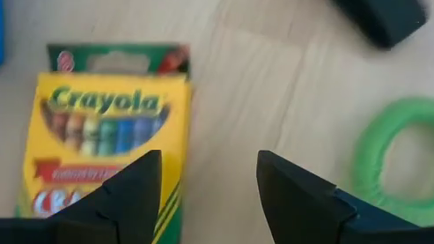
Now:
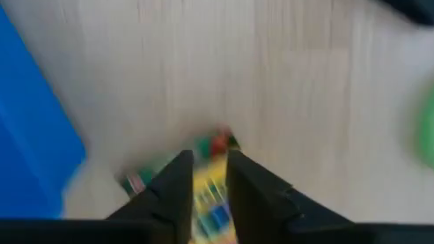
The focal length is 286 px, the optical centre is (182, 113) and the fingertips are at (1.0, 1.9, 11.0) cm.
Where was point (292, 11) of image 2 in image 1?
out of view
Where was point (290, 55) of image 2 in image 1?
[245, 35]
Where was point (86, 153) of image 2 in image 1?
[6, 60]
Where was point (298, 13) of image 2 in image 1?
[264, 2]
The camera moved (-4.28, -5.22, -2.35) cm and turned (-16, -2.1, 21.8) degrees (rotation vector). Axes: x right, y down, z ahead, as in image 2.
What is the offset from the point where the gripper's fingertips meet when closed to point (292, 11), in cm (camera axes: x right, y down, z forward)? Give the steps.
In image 1: out of view, so can't triangulate
Depth ≈ 14.0 cm
Right of the camera = (x - centre x) * depth / focal length = (292 - 182) * 14.0 / 286 = 5.4 cm
Down from the camera = (y - centre y) * depth / focal length = (11 - 113) * 14.0 / 286 = -5.0 cm
Offset = (right, down, depth) - fingertips = (5.4, -5.0, 14.0) - (1.0, 1.9, 11.0) = (4.4, -6.9, 3.0) cm
Between the fingers? no
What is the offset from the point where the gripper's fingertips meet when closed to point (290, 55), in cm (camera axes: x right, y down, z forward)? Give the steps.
In image 1: (245, 35)
Lens distortion: small
With the camera's turn undone = (245, 35) rotated by (16, 2.1, -21.8) degrees = (210, -84)
Disparity in y = -84 - 55 = -139 px
Pixels from centre = -84 - 113 = -197 px
Depth = (focal length * move down - pixels from centre * move ahead) / disparity = (286 * (-5.22) - (-197) * (-2.35)) / (-139) = (-1492.92 - 462.95) / (-139) = -1955.87 / (-139) = 14.1 cm
Right of the camera = (x - centre x) * depth / focal length = (290 - 182) * 14.1 / 286 = 5.3 cm
Down from the camera = (y - centre y) * depth / focal length = (55 - 113) * 14.1 / 286 = -2.9 cm
Offset = (right, down, depth) - fingertips = (5.3, -2.9, 14.1) - (1.0, 1.9, 11.0) = (4.3, -4.8, 3.1) cm
Between the fingers? no
